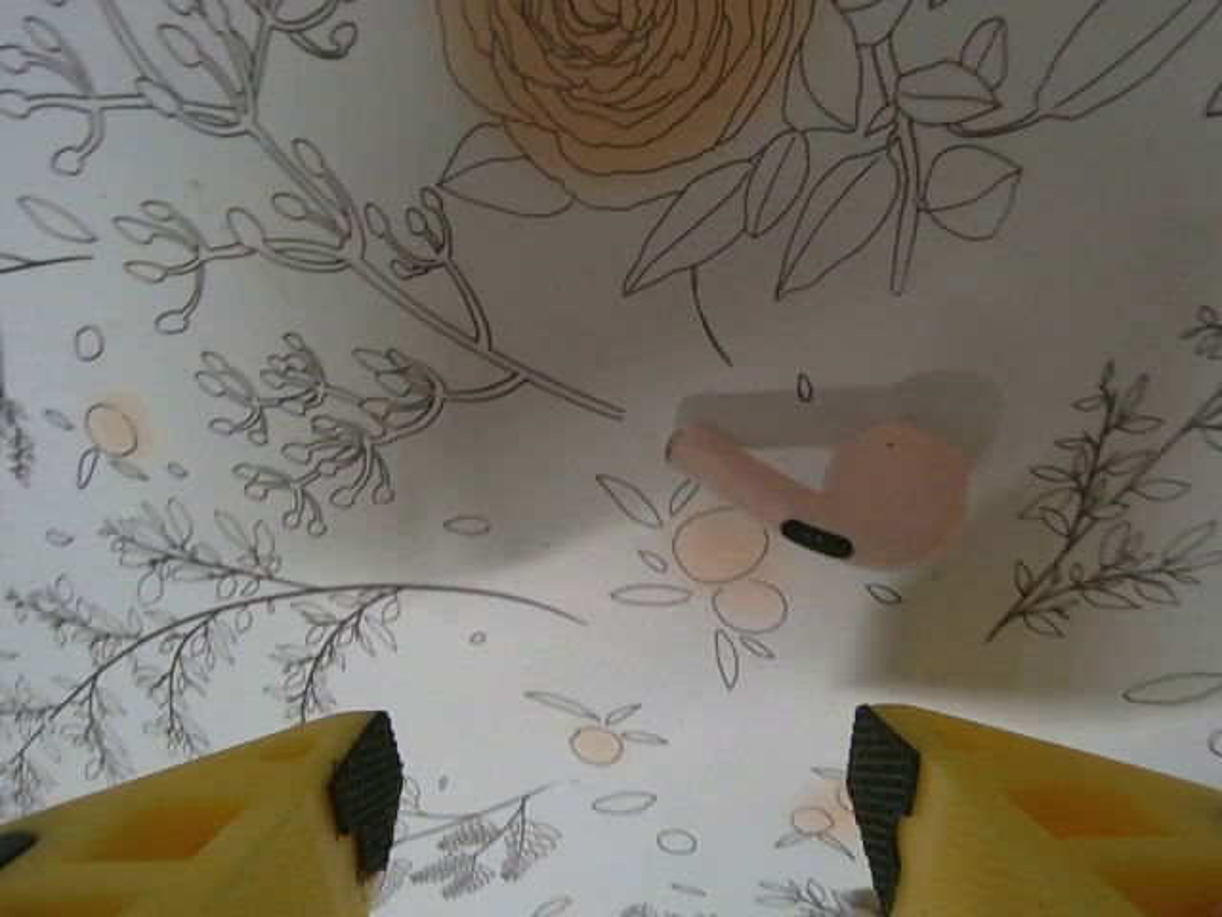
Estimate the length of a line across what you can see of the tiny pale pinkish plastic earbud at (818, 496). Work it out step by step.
Physical size ≈ 2.9 cm
Endpoints: (721, 498), (967, 493)
Size in pixels = √((967 - 721)² + (498 - 493)²) = 246 px
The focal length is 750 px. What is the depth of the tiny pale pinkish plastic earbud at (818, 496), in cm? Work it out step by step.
Distance from the camera = focal length · physical size / size in pixels = 750 · 2.9 / 246 = 8.8 cm
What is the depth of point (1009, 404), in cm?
8.2
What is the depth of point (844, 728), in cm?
10.5
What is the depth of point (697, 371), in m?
0.09
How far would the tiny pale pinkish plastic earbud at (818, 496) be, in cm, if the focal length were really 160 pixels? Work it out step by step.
Distance from the camera = focal length · physical size / size in pixels = 160 · 2.9 / 246 = 1.9 cm
